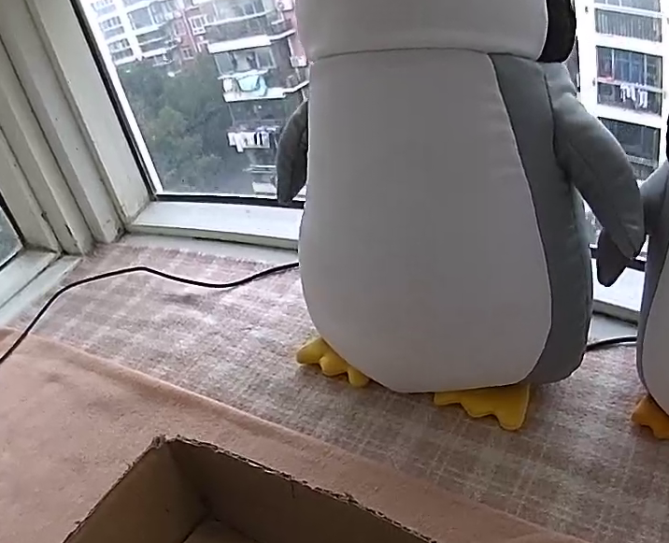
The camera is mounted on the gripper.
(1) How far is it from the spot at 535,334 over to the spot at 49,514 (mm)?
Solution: That's roughly 307 millimeters.
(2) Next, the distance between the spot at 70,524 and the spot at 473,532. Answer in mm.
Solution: They're about 234 millimeters apart.
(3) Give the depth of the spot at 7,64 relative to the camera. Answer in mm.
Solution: It's roughly 488 millimeters from the lens.
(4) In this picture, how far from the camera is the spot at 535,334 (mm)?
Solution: 288 millimeters.
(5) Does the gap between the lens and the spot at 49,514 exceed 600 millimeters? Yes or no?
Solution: No.
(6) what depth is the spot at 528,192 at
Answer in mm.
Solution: Around 261 millimeters.
